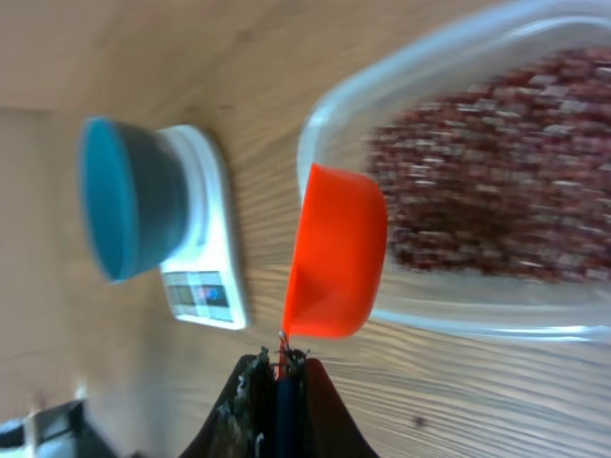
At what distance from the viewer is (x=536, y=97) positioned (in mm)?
170

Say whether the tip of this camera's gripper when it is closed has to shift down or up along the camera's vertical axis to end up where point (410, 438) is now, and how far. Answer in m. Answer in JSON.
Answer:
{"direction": "down", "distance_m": 0.109}

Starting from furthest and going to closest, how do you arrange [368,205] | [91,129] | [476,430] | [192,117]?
1. [192,117]
2. [91,129]
3. [476,430]
4. [368,205]

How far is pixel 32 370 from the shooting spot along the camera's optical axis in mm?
1007

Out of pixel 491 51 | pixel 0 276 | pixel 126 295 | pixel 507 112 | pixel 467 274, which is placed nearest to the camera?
pixel 491 51

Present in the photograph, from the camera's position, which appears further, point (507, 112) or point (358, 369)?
point (358, 369)

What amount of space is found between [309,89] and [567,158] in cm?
19.9

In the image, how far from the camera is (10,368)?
0.98 metres

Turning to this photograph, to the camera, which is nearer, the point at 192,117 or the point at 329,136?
the point at 329,136

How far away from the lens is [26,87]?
840mm

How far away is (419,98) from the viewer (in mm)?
198

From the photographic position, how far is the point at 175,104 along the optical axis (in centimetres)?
49.0

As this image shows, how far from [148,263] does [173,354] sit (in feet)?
0.76

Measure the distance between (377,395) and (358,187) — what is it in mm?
217

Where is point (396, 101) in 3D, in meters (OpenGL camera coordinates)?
(0.044, 0.062, -0.200)

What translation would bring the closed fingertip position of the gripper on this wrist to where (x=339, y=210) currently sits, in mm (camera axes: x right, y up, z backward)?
(13, 40, -34)

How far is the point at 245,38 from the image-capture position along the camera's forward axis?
1.222 feet

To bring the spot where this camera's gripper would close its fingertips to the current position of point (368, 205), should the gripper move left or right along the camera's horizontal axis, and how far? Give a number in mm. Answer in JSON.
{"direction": "right", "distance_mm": 23}

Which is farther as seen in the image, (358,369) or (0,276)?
(0,276)

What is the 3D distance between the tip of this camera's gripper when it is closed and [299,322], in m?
0.03

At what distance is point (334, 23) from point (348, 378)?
0.27 m

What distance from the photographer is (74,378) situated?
1.06 metres

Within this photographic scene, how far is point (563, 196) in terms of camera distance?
0.17 m

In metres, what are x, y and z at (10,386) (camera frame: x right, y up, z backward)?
(-0.719, -0.384, -0.979)

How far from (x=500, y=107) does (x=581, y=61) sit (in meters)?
0.03

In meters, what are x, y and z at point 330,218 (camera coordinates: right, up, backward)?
(0.008, 0.003, -0.128)

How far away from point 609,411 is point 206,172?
1.125ft
